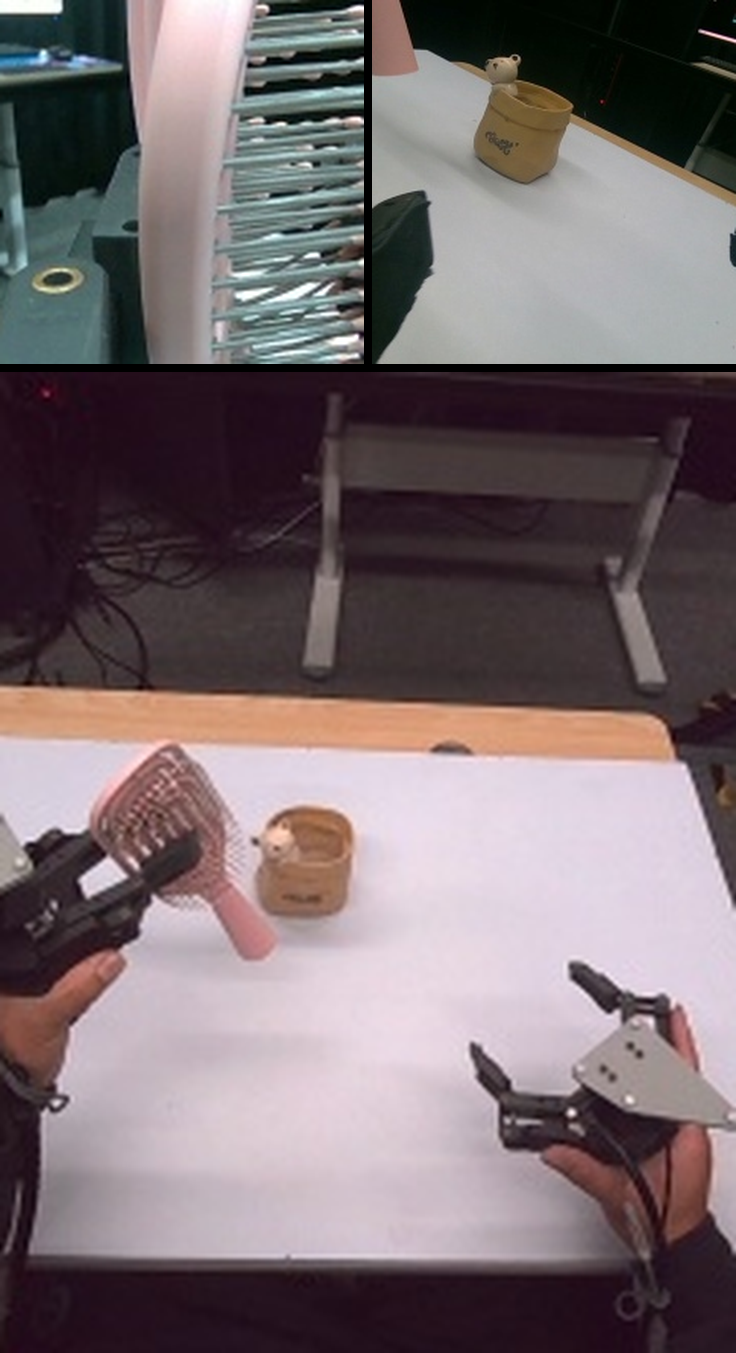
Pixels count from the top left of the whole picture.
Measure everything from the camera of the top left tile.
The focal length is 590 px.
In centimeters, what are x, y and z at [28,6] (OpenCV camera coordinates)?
(-44.9, -51.4, 179.5)

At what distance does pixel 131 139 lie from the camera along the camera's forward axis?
8.839 feet

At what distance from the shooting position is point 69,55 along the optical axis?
61.62 inches

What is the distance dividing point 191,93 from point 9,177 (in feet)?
6.038

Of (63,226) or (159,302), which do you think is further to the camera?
(63,226)

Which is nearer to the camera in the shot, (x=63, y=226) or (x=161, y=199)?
(x=161, y=199)

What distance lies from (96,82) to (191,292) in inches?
52.85

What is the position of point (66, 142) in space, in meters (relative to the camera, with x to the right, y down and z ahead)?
(-0.472, -0.159, 2.480)

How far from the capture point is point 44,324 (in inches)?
2.63

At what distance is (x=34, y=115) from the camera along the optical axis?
234.1 centimetres

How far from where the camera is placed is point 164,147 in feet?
0.220

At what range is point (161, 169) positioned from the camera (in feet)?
0.221

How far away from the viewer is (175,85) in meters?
0.066

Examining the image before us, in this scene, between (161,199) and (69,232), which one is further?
(69,232)

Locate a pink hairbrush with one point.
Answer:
(216,224)

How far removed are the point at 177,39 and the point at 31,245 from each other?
2.175 m

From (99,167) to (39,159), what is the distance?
0.296 metres

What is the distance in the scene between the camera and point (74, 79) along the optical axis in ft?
4.375
